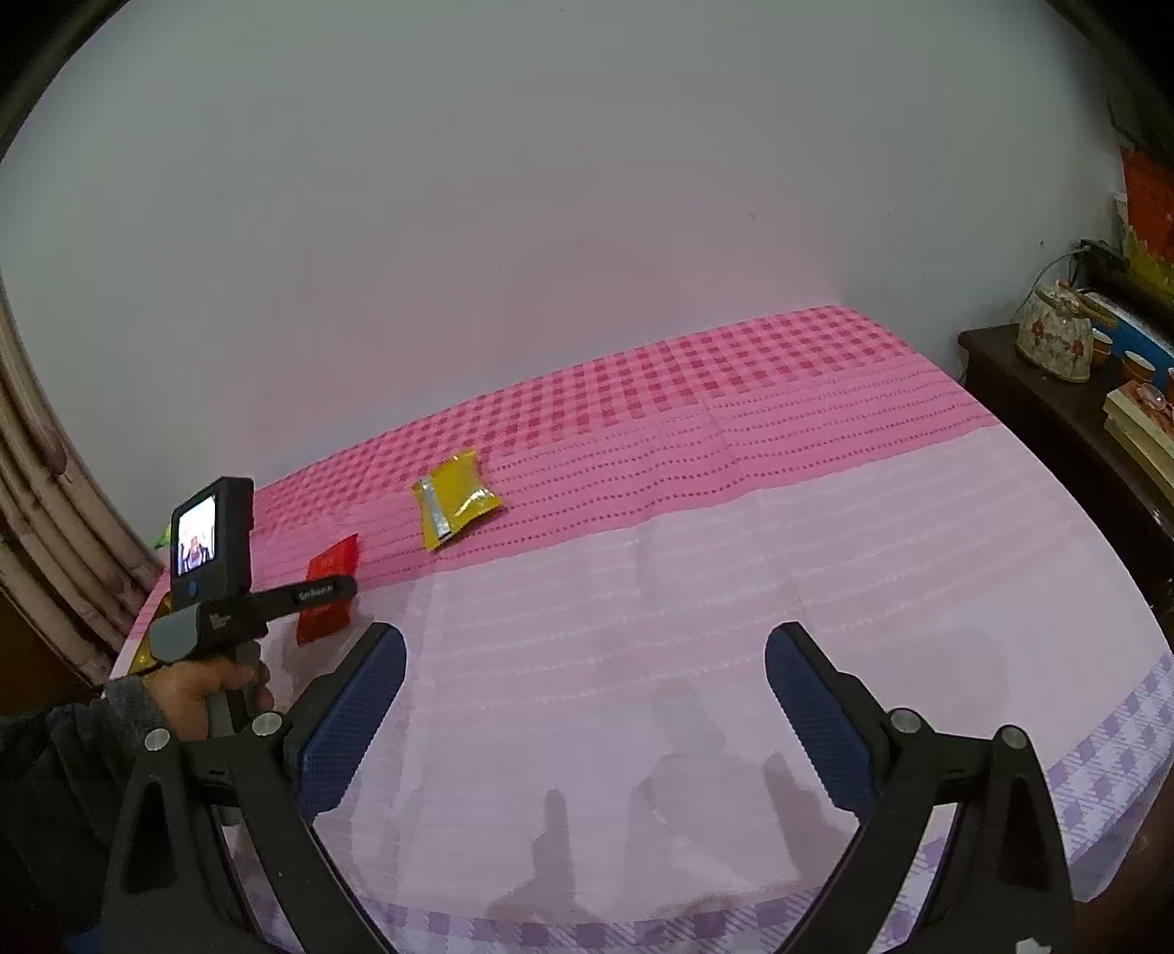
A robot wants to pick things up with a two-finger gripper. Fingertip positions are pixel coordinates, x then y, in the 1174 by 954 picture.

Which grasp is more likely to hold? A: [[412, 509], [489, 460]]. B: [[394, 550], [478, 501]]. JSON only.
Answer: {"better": "A", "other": "finger_hits_object"}

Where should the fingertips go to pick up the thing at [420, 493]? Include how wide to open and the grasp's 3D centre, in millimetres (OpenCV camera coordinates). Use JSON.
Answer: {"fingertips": [[415, 522], [496, 476]], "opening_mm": 85, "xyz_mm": [-116, 1, 392]}

